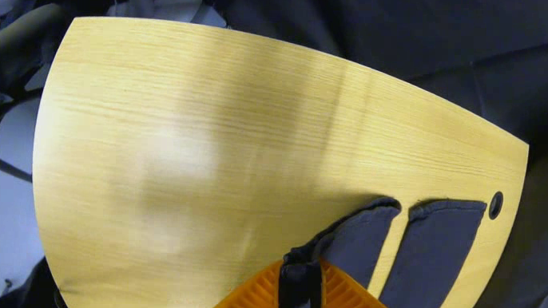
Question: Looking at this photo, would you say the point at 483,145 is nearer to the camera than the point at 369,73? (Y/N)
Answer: N.

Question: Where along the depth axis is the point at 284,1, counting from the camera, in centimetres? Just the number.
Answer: 76.1

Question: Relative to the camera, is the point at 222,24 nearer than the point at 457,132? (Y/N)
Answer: N.

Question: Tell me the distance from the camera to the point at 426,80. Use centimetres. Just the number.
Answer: 63.3

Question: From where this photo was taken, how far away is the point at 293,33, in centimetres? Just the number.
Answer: 83.4

